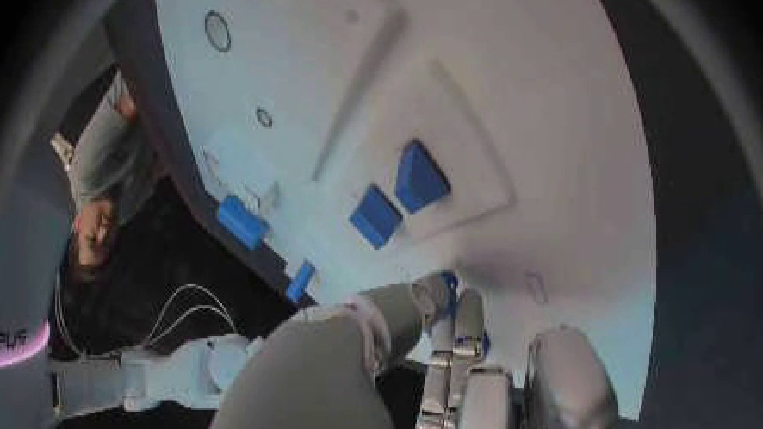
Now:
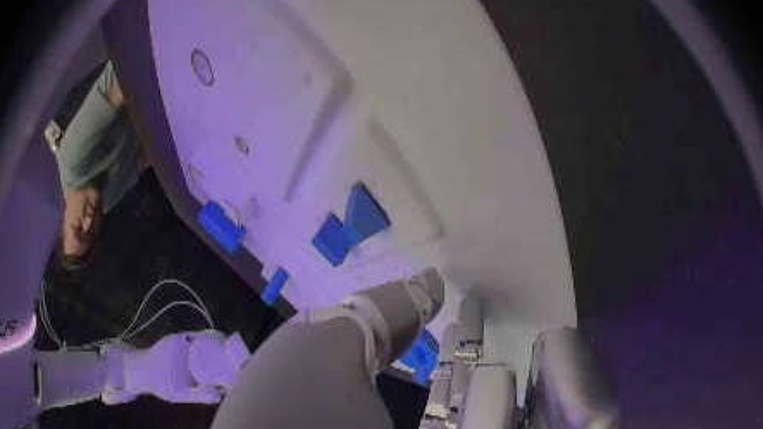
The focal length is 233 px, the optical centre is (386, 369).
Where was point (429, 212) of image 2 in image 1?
[499, 175]
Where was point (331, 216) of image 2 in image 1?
[373, 188]
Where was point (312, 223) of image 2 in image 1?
[348, 201]
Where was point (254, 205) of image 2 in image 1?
[275, 194]
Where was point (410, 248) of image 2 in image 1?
[468, 223]
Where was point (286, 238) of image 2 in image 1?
[314, 226]
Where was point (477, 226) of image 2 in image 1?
[555, 192]
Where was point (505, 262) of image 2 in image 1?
[582, 236]
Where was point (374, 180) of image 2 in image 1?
[433, 135]
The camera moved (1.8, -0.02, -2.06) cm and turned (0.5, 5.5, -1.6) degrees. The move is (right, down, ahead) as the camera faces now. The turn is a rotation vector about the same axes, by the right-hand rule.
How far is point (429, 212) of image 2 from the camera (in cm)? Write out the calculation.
Match in image 1: (499, 175)
Lens distortion: too large to triangulate
Depth by eye ~ 9.7 cm
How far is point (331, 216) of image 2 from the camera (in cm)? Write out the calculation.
Match in image 1: (373, 188)
Lens distortion: too large to triangulate
Depth by eye ~ 12.7 cm
